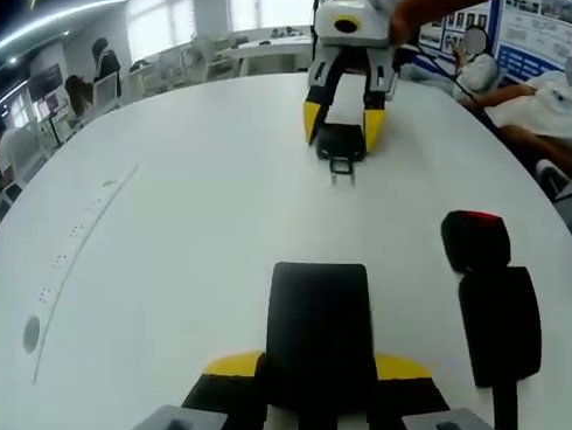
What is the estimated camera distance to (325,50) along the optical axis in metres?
0.247

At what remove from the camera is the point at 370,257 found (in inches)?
6.29

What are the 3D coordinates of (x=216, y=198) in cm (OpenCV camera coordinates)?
(-6.4, -1.6, 22.1)

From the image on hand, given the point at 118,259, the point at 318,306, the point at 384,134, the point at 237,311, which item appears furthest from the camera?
the point at 384,134

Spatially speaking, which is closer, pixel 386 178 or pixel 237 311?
pixel 237 311

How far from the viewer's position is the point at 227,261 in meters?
0.168

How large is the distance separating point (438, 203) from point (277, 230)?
0.479ft

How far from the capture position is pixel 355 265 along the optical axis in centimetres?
11.6

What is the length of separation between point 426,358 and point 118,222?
11.17 inches

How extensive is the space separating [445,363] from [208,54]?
103.51 inches

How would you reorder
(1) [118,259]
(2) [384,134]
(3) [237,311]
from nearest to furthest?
(3) [237,311] < (1) [118,259] < (2) [384,134]

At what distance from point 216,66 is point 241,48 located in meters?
0.493

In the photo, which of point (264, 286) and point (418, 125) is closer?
point (264, 286)

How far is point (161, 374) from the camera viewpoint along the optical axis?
0.110m

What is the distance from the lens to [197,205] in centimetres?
21.6

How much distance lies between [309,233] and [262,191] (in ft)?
0.218

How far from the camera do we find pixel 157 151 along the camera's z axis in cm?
31.8

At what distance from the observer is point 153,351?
0.397 feet

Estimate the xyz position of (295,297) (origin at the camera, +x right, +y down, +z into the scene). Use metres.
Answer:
(0.004, 0.037, 0.108)

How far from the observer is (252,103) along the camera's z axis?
1.366 ft

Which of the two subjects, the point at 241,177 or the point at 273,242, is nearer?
the point at 273,242

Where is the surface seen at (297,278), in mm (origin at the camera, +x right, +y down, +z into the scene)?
(5, 30, 114)

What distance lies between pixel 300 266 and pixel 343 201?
0.332 feet
